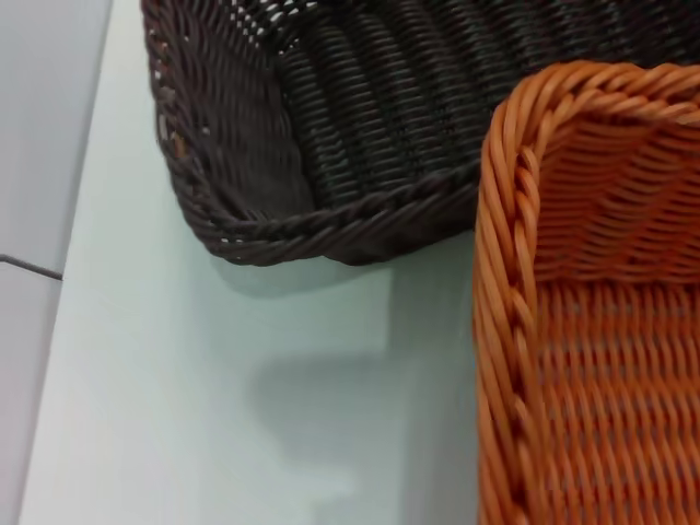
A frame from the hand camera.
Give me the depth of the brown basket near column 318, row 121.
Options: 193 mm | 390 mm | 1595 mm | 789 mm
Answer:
390 mm
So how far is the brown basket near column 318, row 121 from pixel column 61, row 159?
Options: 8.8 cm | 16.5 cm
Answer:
16.5 cm
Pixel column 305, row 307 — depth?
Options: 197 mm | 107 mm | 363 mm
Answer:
363 mm
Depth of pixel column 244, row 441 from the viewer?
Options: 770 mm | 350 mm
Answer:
350 mm
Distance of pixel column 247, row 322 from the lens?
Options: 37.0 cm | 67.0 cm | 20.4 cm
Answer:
37.0 cm
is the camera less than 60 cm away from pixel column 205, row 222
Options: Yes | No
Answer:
Yes
